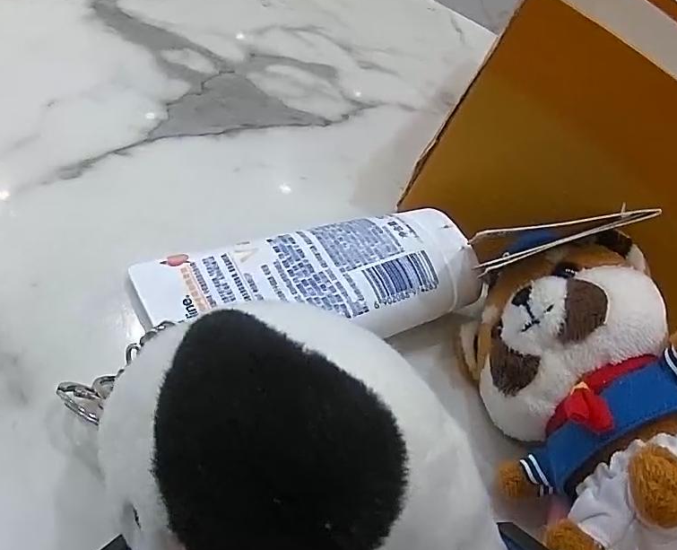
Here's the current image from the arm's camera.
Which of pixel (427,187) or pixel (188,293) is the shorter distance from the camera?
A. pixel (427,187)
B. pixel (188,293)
B
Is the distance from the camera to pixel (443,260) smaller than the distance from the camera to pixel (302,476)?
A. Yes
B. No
B
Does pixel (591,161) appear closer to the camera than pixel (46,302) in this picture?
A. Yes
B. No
B
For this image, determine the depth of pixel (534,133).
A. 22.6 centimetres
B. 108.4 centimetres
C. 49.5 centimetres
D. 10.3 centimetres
A
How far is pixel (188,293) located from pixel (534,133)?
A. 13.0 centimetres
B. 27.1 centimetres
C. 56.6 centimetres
A
